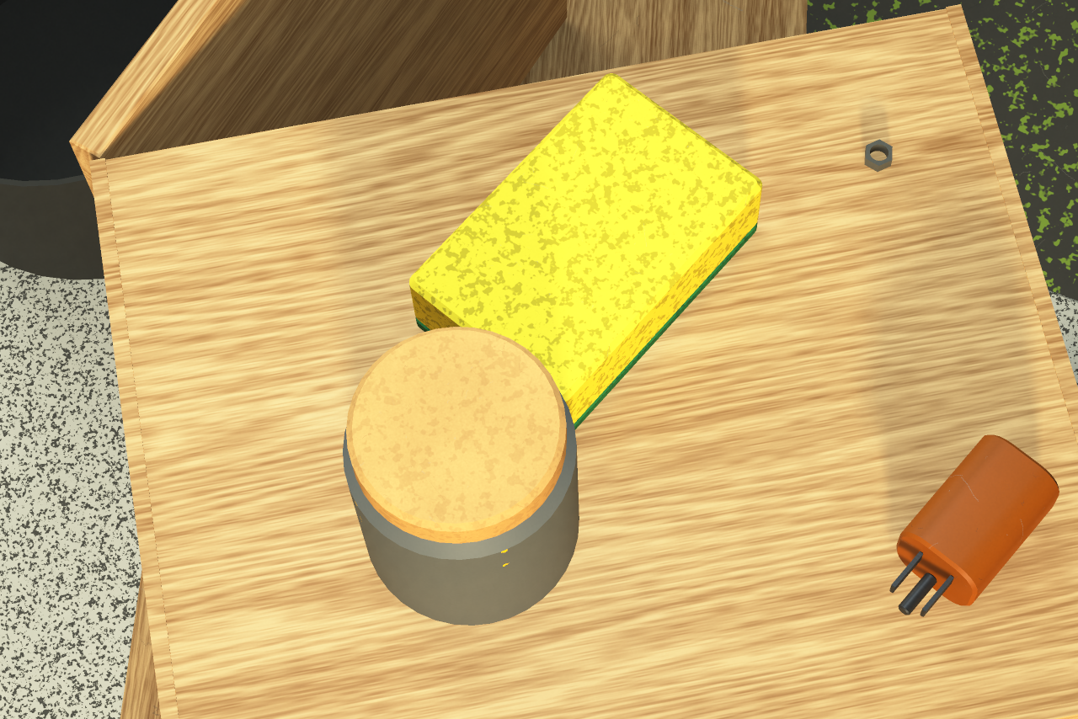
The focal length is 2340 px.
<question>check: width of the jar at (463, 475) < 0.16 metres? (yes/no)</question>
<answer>yes</answer>
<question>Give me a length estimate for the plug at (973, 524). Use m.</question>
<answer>about 0.067 metres</answer>
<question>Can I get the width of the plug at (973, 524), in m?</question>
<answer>about 0.032 metres</answer>
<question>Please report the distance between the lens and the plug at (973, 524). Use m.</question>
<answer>about 0.770 metres</answer>
